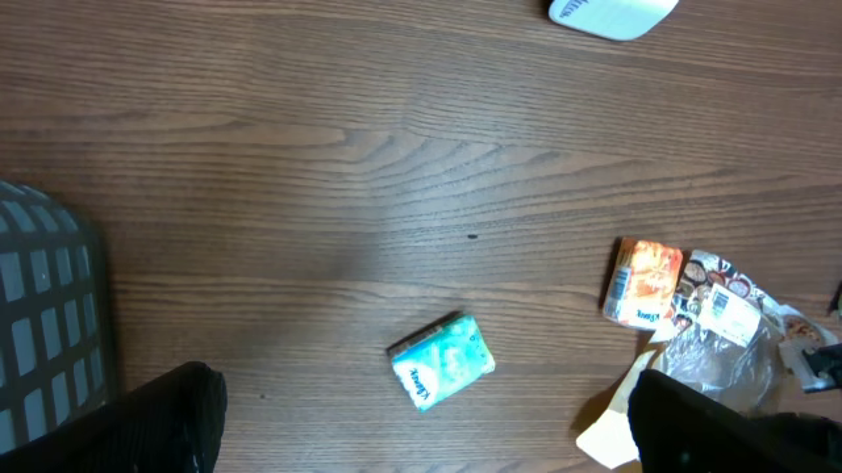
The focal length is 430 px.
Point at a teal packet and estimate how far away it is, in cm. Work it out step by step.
Position in the image: (442, 359)
Edges: (401, 383), (482, 337)
Size in the image = √((482 − 401)² + (383 − 337)²) = 93 px
True size ≈ 7.4 cm
Distance = focal length × true size / size in the image = 430 × 7.4 / 93 = 34.2 cm
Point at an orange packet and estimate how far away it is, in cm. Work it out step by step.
Position in the image: (647, 268)
Edges: (631, 327), (654, 242)
Size in the image = √((654 − 631)² + (327 − 242)²) = 88 px
True size ≈ 7.7 cm
Distance = focal length × true size / size in the image = 430 × 7.7 / 88 = 37.6 cm
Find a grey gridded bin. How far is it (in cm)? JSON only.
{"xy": [57, 346], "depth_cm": 23.2}
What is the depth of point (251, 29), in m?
0.329
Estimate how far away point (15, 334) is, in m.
0.202
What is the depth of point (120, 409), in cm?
7.0
